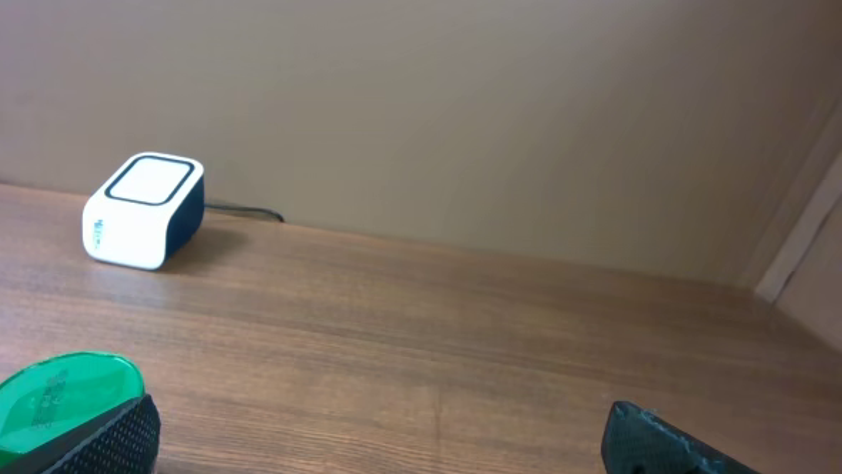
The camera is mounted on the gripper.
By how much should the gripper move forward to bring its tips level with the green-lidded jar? 10.2 centimeters.
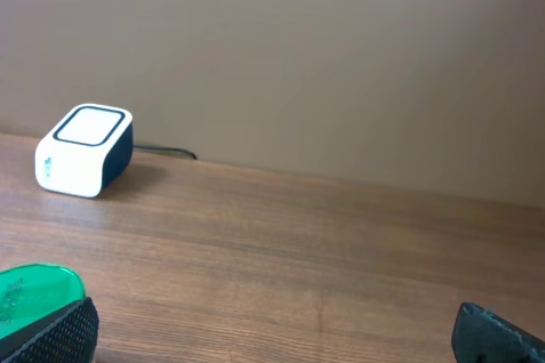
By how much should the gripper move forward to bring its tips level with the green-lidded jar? 10.2 centimeters.
